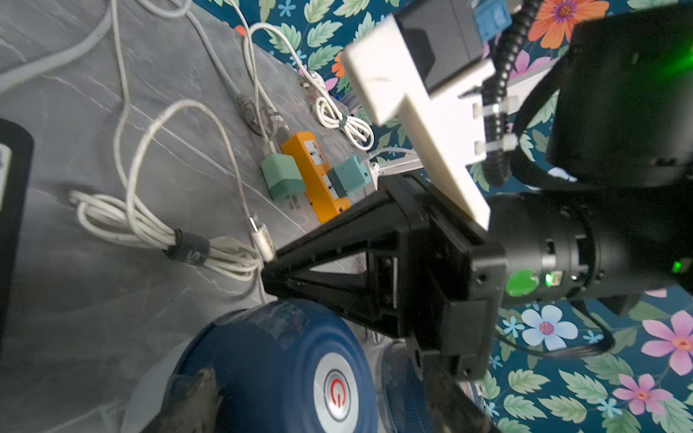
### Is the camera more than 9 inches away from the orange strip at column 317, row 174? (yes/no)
Yes.

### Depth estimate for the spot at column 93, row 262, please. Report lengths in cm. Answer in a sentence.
In this image, the depth of the spot at column 93, row 262 is roughly 15.2 centimetres.

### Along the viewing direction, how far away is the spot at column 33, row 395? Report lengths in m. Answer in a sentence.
The estimated depth of the spot at column 33, row 395 from the camera is 0.114 metres.

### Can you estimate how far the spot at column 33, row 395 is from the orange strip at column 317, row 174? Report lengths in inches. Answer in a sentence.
The segment joining the orange strip at column 317, row 174 and the spot at column 33, row 395 has a length of 11.8 inches.

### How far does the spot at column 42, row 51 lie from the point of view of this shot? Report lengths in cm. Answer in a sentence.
The distance from the camera to the spot at column 42, row 51 is 17.5 centimetres.

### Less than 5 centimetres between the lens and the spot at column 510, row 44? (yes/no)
No.

